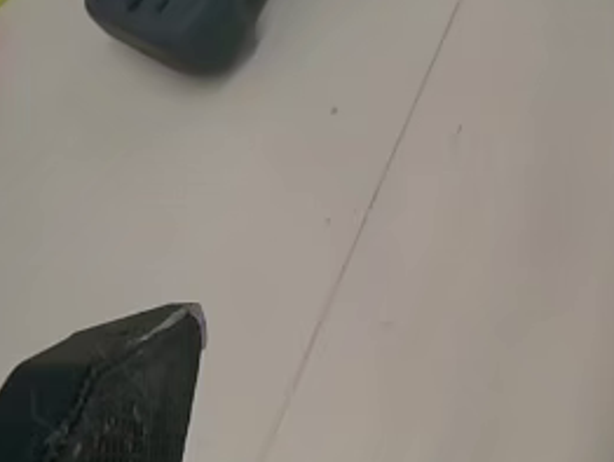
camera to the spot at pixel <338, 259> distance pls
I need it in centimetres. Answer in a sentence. Seen from the camera, the spot at pixel <338, 259> lies at a depth of 32.9 centimetres.
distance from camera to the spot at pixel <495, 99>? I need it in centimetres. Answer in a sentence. The z-distance from the camera to the spot at pixel <495, 99> is 32.6 centimetres.
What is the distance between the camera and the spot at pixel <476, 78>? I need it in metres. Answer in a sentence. Measured from the camera, the spot at pixel <476, 78> is 0.336 metres away.
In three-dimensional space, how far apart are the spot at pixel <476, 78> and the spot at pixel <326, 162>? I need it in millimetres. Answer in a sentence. The 3D distance between the spot at pixel <476, 78> and the spot at pixel <326, 162> comes to 66 millimetres.
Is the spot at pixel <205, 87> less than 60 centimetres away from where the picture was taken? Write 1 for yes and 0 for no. 1
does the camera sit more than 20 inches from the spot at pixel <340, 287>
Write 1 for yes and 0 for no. 0
